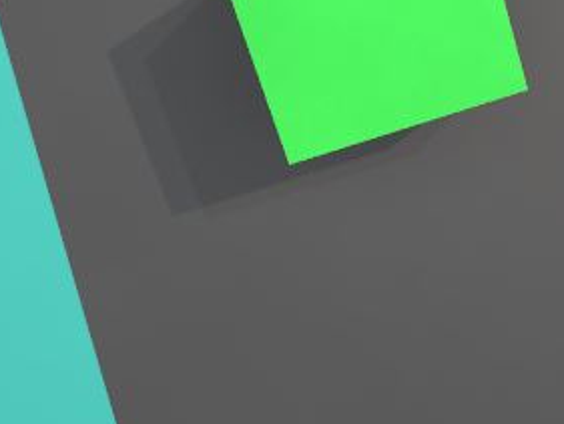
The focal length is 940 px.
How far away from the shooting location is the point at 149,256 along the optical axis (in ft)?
1.058

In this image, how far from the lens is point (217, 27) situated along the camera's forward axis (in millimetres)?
296

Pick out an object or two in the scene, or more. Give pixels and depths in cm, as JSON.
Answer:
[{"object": "block", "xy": [378, 27], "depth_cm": 25.6}]

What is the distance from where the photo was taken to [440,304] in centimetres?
32.4

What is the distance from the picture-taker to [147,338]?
1.091ft

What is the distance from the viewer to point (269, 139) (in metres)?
0.307

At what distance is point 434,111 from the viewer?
26.3cm
